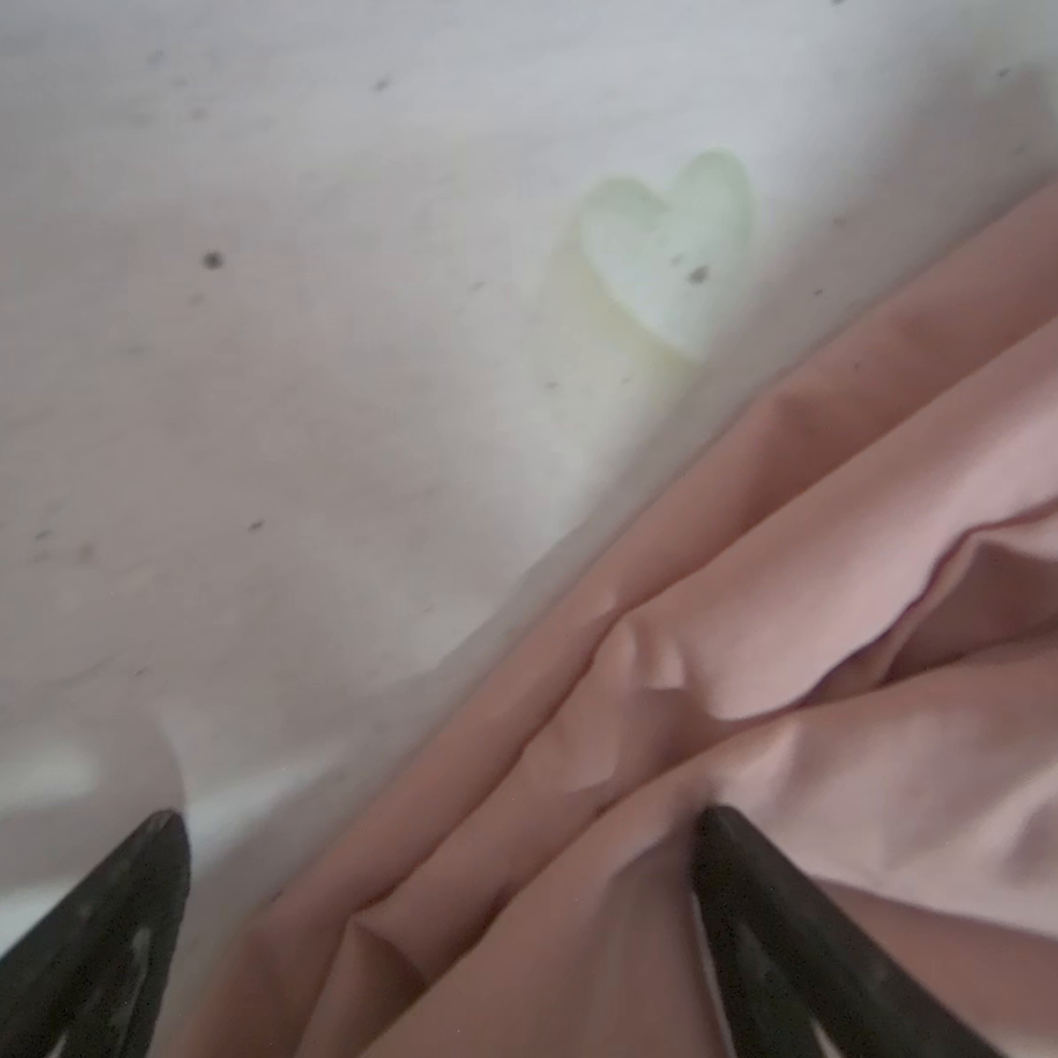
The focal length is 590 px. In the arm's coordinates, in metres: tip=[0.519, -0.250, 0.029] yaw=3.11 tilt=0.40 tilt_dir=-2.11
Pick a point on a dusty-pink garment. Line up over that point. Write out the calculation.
Dusty-pink garment: pixel (963, 512)
Going straight down, the gripper lands at: (440, 849)
Error right in the image ≈ 0.078 m
Error up in the image ≈ 0.051 m
Image right, in the arm's axes = (cos(yaw), sin(yaw)) = (cos(3.11), sin(3.11)) = (-1.000, 0.032)
Image up, in the arm's axes = (-sin(yaw), cos(yaw)) = (-0.032, -1.000)
Move = error right · image right + error up · image up = 0.078 · (-1.000, 0.032) + 0.051 · (-0.032, -1.000) = (-0.080, -0.049) m
Target = tip + move = (0.519, -0.250) + (-0.080, -0.049) = (0.439, -0.299) m
Distance to move = √((-0.080)² + (-0.049)²) = 0.094 m
Lined up already (within 0.02 m)? 0.094 ≥ 0.02, so no
